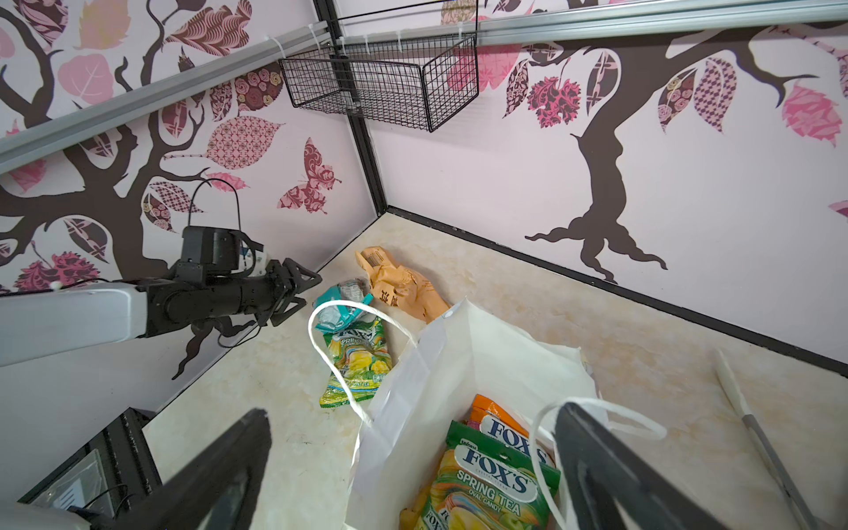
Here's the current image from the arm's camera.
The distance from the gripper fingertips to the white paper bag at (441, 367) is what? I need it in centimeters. 24.4 cm away.
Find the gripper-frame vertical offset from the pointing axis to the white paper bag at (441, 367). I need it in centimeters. The gripper's vertical error to the white paper bag at (441, 367), expressed in its own frame, is 16.6 cm down.
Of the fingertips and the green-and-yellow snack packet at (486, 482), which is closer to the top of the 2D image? The fingertips are closer to the top edge than the green-and-yellow snack packet at (486, 482).
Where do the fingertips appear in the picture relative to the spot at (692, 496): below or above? The fingertips appear above the spot at (692, 496) in the picture.
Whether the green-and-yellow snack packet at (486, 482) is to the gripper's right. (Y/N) Y
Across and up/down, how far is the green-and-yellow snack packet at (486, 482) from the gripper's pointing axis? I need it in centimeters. The gripper should go 9.0 cm right and 29.4 cm down.
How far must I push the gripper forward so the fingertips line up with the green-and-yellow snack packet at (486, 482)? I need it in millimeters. That'd be 134 mm.
